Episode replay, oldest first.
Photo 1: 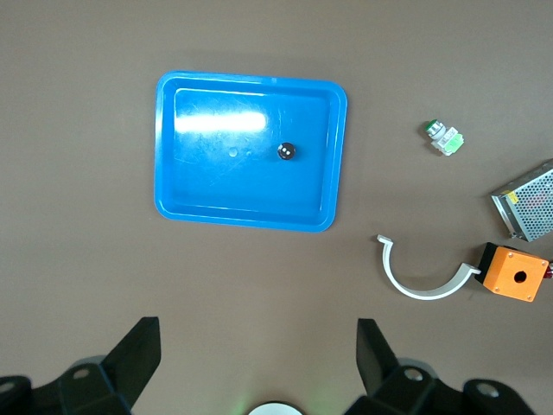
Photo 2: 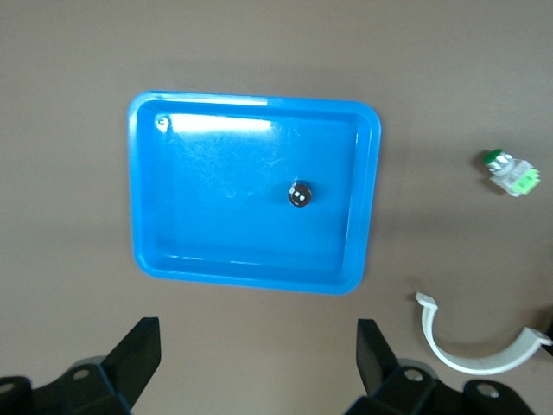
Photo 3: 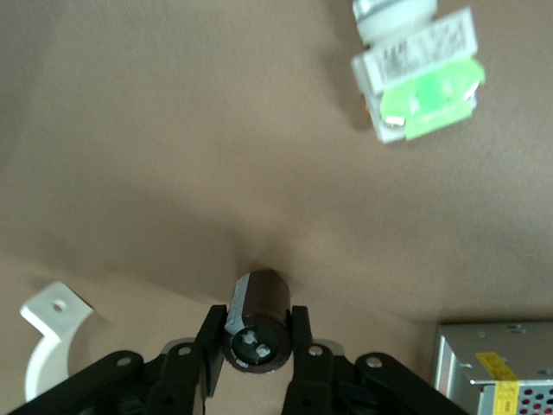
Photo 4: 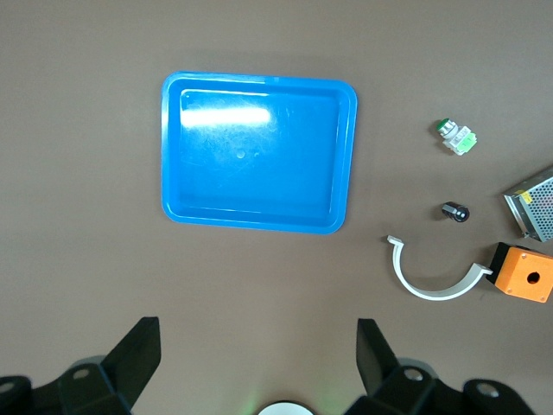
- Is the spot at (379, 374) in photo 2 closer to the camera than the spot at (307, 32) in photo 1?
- yes
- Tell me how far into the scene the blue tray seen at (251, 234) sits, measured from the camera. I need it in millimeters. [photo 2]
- around 498 millimeters
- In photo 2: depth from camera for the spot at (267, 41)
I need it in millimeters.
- around 435 millimeters
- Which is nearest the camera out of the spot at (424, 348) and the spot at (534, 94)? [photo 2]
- the spot at (534, 94)
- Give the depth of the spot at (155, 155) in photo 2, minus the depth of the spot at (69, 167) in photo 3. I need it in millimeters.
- 317 millimeters
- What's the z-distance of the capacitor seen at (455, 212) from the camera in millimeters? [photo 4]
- around 570 millimeters
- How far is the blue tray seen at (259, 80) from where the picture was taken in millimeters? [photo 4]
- around 558 millimeters
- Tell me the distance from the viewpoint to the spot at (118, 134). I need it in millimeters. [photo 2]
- around 479 millimeters
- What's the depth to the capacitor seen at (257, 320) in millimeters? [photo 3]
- around 137 millimeters
